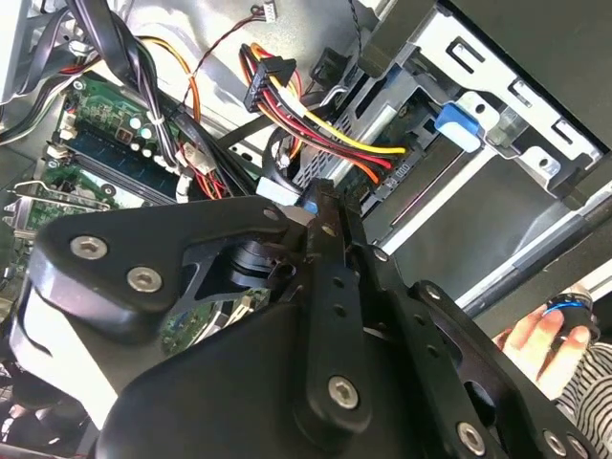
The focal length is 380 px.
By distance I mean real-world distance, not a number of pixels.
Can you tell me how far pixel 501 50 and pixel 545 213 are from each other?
8.5 cm

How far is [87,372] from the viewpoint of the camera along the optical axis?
0.065 m

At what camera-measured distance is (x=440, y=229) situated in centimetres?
24.1

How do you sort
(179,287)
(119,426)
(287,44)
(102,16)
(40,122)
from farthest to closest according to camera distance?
1. (40,122)
2. (287,44)
3. (102,16)
4. (179,287)
5. (119,426)

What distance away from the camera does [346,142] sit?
5.66 inches

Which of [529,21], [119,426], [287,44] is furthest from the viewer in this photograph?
[287,44]

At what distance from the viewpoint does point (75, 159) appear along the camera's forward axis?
0.919 ft

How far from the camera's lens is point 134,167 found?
275 mm

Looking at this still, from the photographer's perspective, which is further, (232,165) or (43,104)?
(43,104)

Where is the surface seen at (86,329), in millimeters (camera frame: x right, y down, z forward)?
(-39, 18, 67)

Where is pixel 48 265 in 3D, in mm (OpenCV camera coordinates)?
(-45, 7, 65)

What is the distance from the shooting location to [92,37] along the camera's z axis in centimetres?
15.0

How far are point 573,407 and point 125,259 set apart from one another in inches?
35.49

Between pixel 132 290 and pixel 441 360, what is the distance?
64 mm

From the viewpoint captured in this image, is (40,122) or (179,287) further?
(40,122)

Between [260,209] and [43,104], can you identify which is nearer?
[260,209]

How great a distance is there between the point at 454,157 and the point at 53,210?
32.3 centimetres

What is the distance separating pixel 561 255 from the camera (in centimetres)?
14.8

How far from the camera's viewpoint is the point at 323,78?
23.7cm

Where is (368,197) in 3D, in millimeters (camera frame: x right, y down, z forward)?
(27, -13, 157)

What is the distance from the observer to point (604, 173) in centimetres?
13.3

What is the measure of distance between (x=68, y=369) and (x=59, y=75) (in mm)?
250
